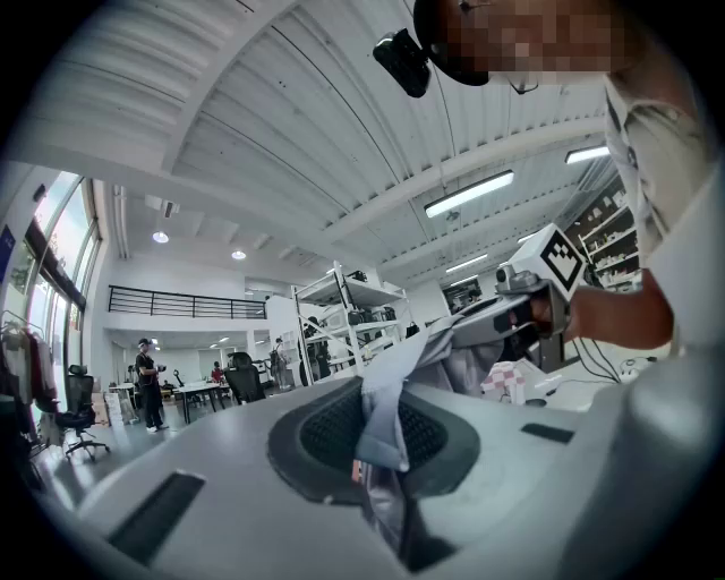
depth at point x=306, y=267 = 9785 millimeters
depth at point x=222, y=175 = 1082 millimeters
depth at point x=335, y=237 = 2318 millimeters
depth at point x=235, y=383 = 1464 millimeters
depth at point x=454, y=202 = 1783 millimeters
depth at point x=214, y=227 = 4958 millimeters
